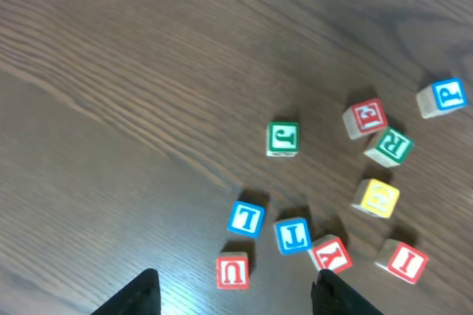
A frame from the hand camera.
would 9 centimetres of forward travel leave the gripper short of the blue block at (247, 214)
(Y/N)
Y
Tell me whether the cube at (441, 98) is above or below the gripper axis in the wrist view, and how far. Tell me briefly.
Around 0.3 centimetres up, I think.
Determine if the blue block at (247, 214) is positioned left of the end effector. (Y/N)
N
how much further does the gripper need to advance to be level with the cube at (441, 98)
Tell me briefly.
24.7 centimetres in the pointing direction.
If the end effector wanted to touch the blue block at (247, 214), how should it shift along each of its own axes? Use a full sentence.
It's 1.4 centimetres right, 9.8 centimetres down and 19.2 centimetres forward in the gripper's frame.
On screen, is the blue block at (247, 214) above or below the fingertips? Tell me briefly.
In the image, the blue block at (247, 214) is above the fingertips.
